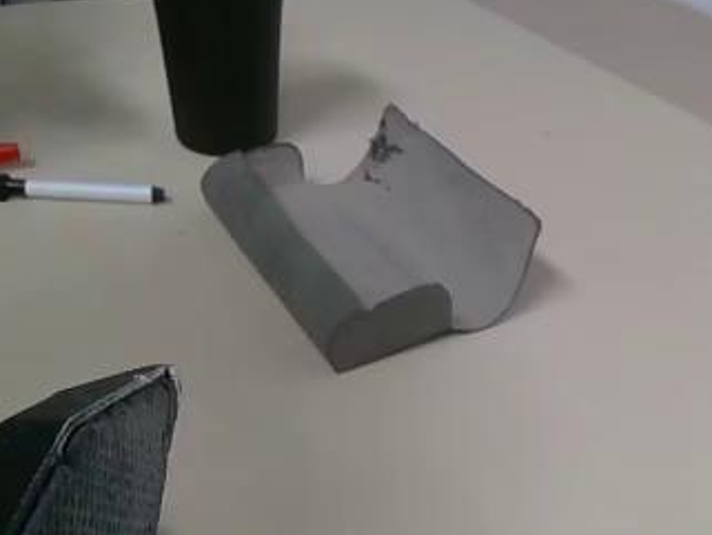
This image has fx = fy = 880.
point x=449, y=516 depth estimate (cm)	28
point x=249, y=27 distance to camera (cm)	47
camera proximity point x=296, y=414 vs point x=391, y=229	point x=296, y=414
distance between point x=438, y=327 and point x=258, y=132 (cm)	20
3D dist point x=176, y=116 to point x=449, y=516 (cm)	31
